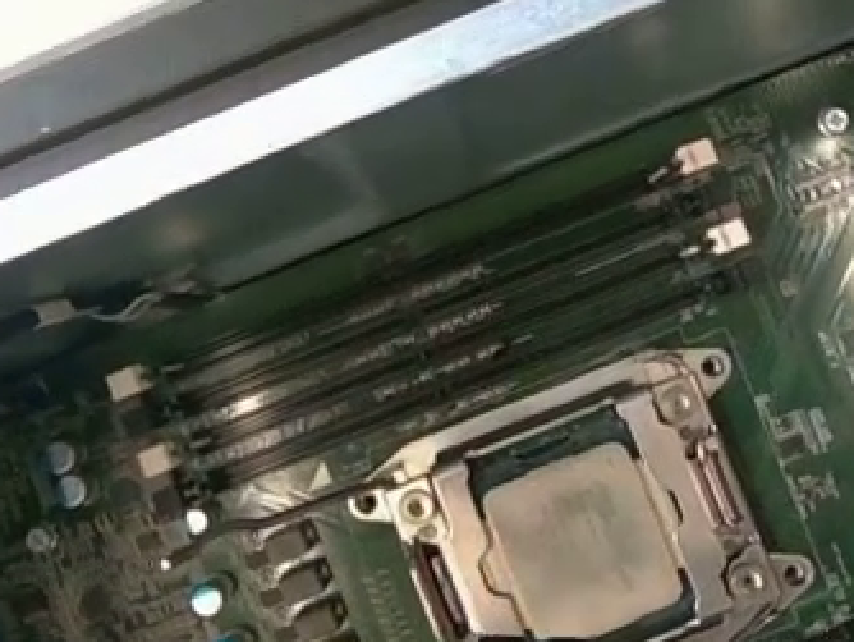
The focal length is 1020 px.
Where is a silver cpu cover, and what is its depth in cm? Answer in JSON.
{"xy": [571, 512], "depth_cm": 24.8}
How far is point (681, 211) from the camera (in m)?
0.251
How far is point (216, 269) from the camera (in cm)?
25.4
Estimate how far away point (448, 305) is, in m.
0.257
